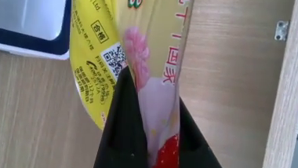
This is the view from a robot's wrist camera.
- What's the depth to the scanner at pixel (x=3, y=1)?
(A) 317 millimeters (B) 184 millimeters
- (B)
- How far back from the lens is the snack packet at pixel (x=131, y=11)?
(A) 85 millimeters (B) 18 millimeters (C) 39 millimeters
- (A)
- How long would a straight line from the snack packet at pixel (x=131, y=11) to the scanner at pixel (x=3, y=1) be?
(A) 150 millimeters (B) 263 millimeters
- (A)
- Depth estimate for the surface at (x=116, y=106), please.
(A) 90 millimeters (B) 42 millimeters (C) 20 millimeters (D) 193 millimeters
- (A)
- What's the depth of the surface at (x=287, y=98) in this frame?
(A) 158 millimeters (B) 941 millimeters (C) 286 millimeters (D) 519 millimeters
- (C)
